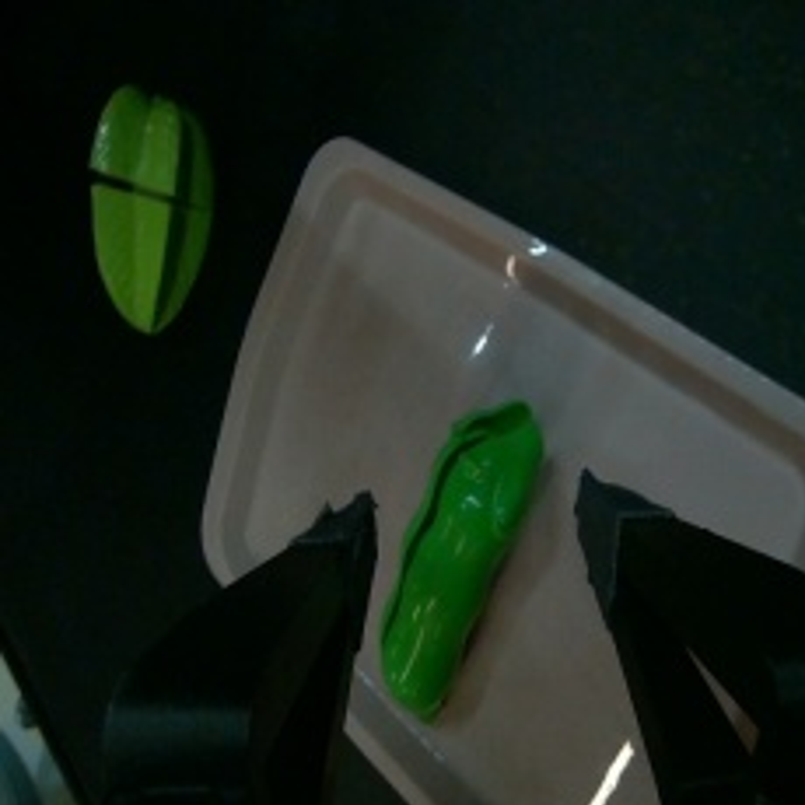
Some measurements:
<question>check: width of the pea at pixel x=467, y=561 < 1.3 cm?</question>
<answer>no</answer>
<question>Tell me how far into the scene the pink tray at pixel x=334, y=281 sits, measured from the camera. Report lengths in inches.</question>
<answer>9.2 in</answer>
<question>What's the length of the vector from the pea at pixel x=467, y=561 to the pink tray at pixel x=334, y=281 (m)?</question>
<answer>0.112 m</answer>
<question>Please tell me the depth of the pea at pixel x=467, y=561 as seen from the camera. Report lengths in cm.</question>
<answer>17.8 cm</answer>
